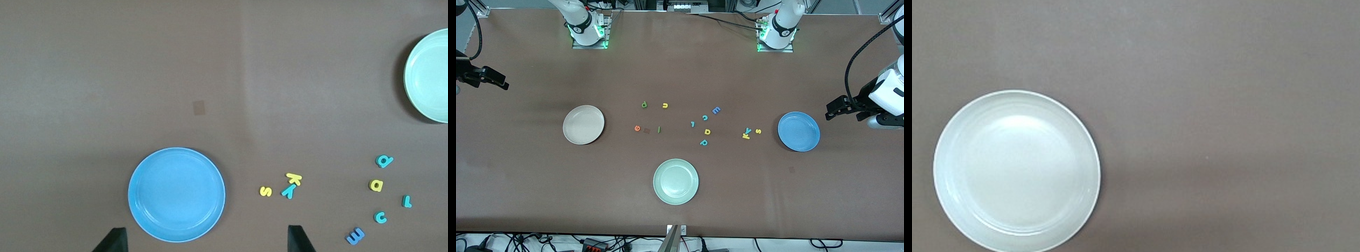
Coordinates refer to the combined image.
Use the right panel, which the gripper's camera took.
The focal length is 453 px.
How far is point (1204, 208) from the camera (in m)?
0.563
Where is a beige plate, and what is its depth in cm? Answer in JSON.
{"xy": [1017, 172], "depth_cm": 55.5}
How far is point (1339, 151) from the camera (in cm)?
54.9
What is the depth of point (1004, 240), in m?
0.558
